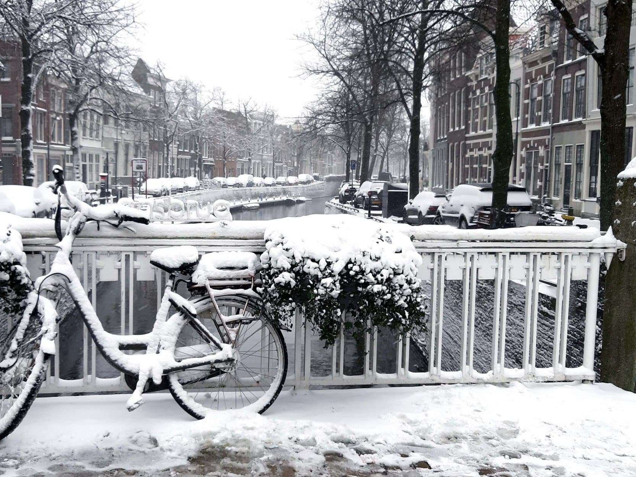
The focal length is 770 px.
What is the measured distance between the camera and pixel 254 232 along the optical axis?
16.0ft

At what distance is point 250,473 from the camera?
389 cm

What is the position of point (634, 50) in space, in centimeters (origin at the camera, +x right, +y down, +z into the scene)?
(1151, -685, 2882)

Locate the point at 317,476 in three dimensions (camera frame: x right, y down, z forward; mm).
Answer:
(-5, 1202, 3893)

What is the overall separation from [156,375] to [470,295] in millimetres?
2818

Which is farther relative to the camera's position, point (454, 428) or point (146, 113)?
point (146, 113)

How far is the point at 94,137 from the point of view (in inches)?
2637

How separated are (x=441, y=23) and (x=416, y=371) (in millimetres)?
13283

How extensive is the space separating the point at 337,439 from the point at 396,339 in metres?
1.03

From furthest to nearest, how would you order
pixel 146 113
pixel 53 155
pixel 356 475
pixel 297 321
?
pixel 53 155 → pixel 146 113 → pixel 297 321 → pixel 356 475

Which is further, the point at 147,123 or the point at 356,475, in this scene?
the point at 147,123

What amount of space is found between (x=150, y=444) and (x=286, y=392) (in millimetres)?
1100

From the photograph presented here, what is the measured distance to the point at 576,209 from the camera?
33.3 metres

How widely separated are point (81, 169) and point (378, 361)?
61529 millimetres

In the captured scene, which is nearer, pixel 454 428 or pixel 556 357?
pixel 454 428

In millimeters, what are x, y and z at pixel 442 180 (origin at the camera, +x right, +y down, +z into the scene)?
(9573, -4496, 60179)

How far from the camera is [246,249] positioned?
4863 mm

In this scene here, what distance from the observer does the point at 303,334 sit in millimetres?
5552

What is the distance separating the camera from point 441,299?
16.8 feet

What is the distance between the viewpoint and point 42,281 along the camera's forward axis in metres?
4.15

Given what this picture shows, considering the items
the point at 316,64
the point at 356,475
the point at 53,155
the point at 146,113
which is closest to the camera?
the point at 356,475

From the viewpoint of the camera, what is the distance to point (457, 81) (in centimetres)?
5278

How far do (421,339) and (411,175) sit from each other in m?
22.3
